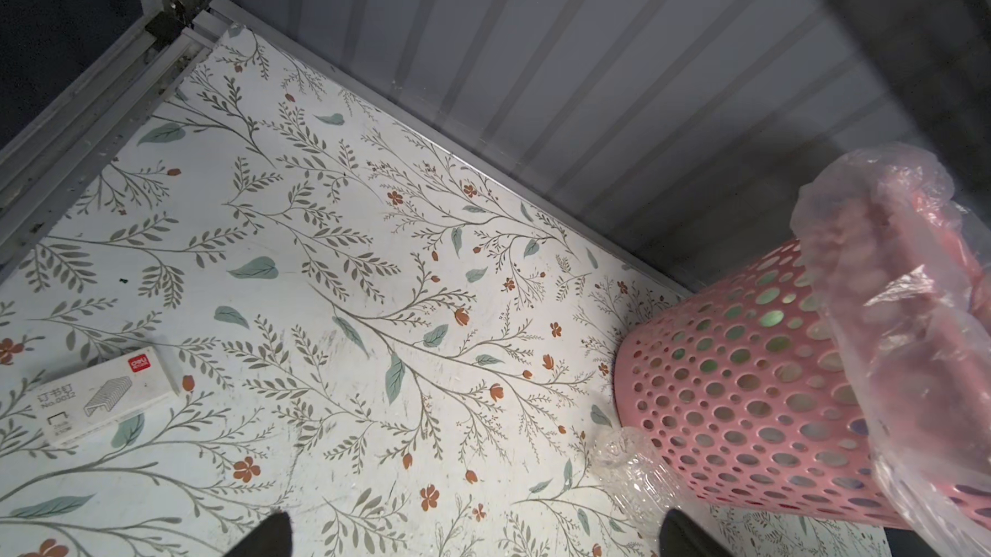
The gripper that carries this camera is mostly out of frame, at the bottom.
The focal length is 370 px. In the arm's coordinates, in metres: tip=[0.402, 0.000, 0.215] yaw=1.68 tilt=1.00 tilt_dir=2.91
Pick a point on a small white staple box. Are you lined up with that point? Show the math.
Small white staple box: at (81, 404)
Going straight down, the gripper lands at: (333, 524)
Offset right in the image ~ -0.143 m
Offset up in the image ~ 0.056 m
Image right, in the arm's axes = (cos(yaw), sin(yaw)) = (cos(1.68), sin(1.68)) = (-0.109, 0.994)
Image up, in the arm's axes = (-sin(yaw), cos(yaw)) = (-0.994, -0.109)
Move = offset right * image right + offset up * image up = -0.143 * (-0.109, 0.994) + 0.056 * (-0.994, -0.109) = (-0.040, -0.148) m
Goal = tip + move = (0.402, 0.000) + (-0.040, -0.148) = (0.362, -0.148) m
Length of the move = sqrt((-0.040)**2 + (-0.148)**2) = 0.153 m
Lined up (within 0.02 m)? 0.153 >= 0.02, so no
